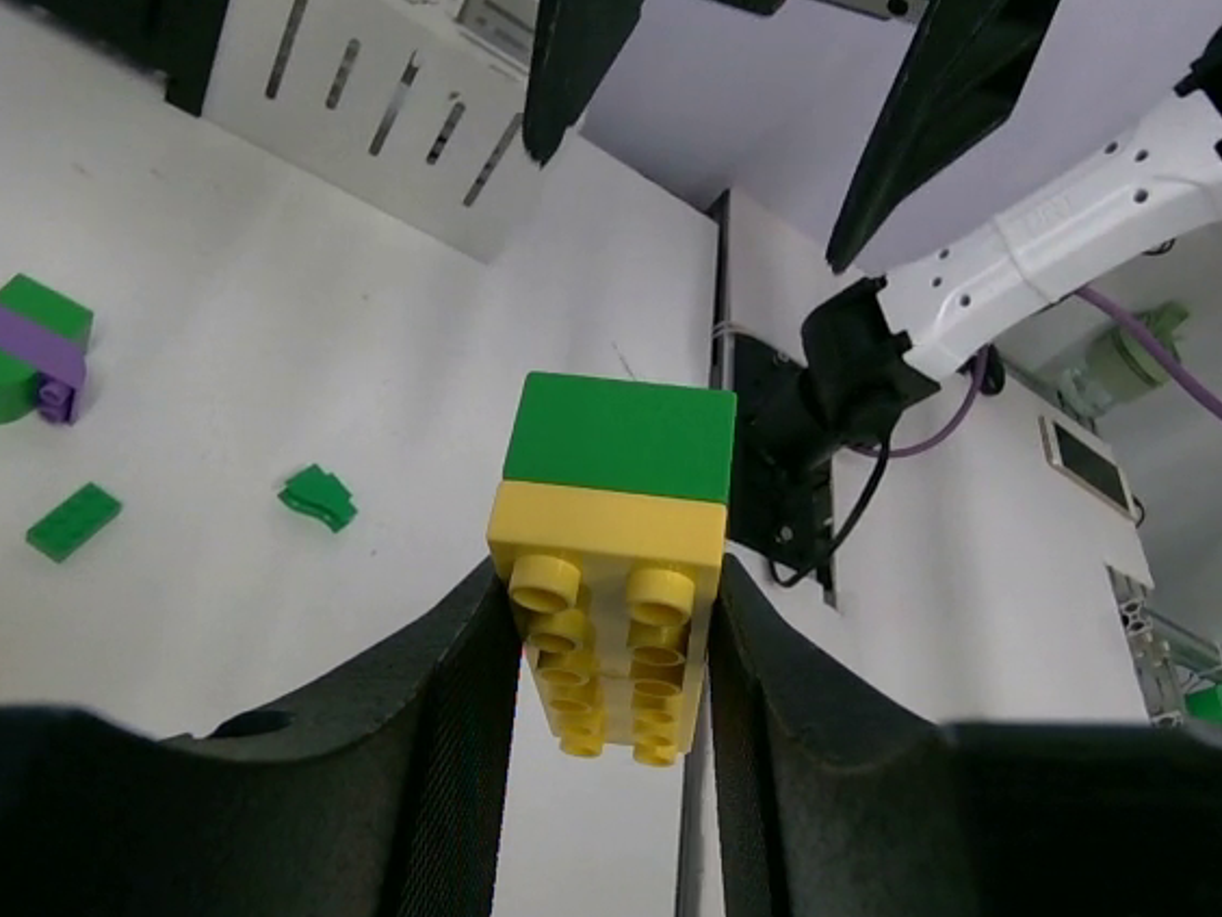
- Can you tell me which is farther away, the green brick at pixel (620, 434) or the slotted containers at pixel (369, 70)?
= slotted containers
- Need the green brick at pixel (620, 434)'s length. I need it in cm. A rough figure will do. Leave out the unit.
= 3
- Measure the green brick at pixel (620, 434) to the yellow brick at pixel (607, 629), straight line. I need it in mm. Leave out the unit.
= 31
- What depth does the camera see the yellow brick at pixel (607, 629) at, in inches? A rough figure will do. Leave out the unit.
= 5
